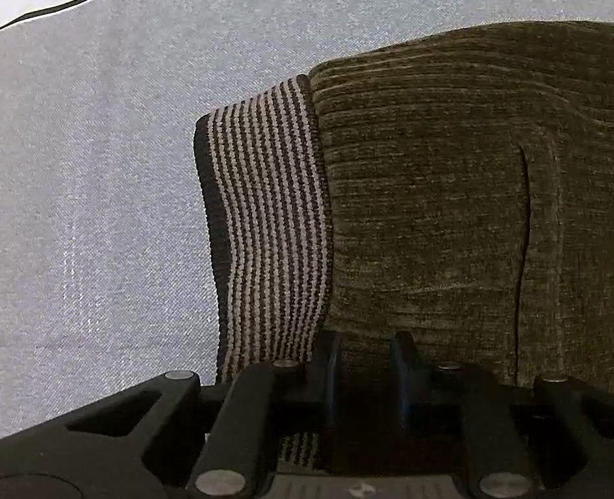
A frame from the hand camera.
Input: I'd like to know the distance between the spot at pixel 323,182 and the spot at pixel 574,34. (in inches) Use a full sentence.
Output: The vector from the spot at pixel 323,182 to the spot at pixel 574,34 has a length of 4.6in.
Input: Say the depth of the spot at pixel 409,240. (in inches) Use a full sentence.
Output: The depth at the spot at pixel 409,240 is 5.7in.
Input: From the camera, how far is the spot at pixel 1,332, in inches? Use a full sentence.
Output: Seen from the camera, the spot at pixel 1,332 lies at a depth of 8.5in.
